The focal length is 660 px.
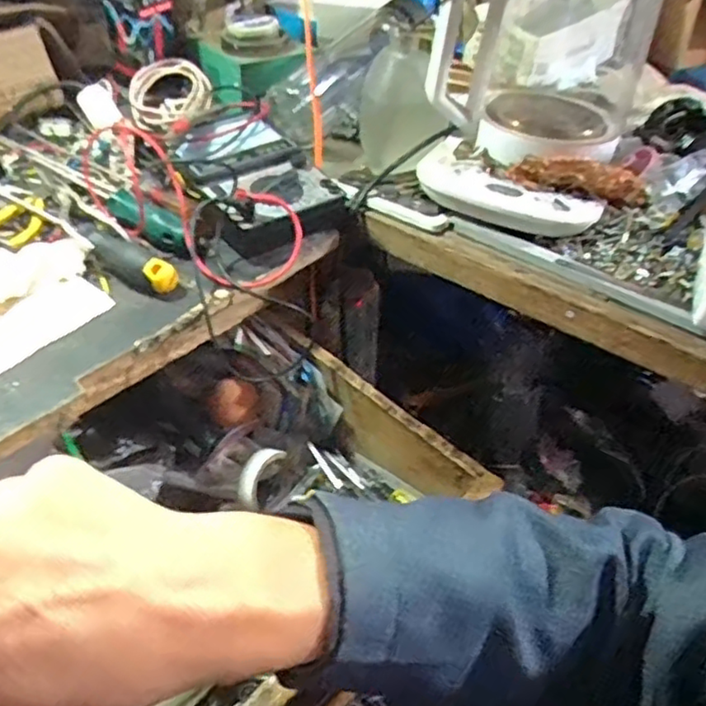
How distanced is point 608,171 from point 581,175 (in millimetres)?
26

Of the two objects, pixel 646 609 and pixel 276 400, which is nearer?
pixel 646 609

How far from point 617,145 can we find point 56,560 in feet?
1.952

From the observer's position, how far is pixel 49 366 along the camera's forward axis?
45.7 centimetres

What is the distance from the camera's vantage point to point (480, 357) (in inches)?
32.06

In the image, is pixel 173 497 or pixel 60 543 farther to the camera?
pixel 173 497

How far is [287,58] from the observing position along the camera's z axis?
0.675 m

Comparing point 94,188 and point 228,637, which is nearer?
point 228,637

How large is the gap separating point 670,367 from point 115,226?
0.470 m

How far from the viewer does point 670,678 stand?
0.976 ft

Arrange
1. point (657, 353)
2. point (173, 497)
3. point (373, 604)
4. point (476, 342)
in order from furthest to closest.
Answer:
point (476, 342)
point (173, 497)
point (657, 353)
point (373, 604)

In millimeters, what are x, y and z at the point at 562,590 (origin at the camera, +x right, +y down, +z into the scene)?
(99, 111, 308)

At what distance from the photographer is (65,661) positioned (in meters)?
0.207

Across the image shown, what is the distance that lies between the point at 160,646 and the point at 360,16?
693mm

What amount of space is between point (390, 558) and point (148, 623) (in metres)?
0.098

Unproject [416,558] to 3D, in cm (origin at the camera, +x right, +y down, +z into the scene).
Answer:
(2.7, 8.7, 27.7)

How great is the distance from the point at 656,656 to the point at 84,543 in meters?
0.258

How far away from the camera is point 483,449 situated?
33.14 inches

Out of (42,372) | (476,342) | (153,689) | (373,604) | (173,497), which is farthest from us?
(476,342)

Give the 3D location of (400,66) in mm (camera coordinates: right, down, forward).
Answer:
(44, -266, 609)

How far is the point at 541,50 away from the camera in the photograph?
0.707 m

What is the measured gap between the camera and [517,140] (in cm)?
59.6

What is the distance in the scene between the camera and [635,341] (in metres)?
0.508
